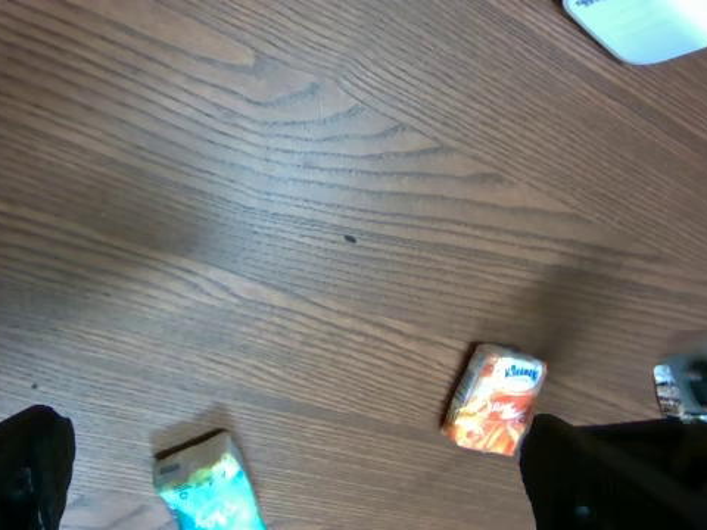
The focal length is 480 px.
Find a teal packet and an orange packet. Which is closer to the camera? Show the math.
Teal packet: at (199, 477), depth ≈ 27.9 cm
Orange packet: at (488, 418), depth ≈ 33.6 cm
Depths: 27.9 < 33.6
Closer: teal packet
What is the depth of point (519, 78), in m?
0.311
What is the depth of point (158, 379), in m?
0.288
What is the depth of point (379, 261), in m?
0.312
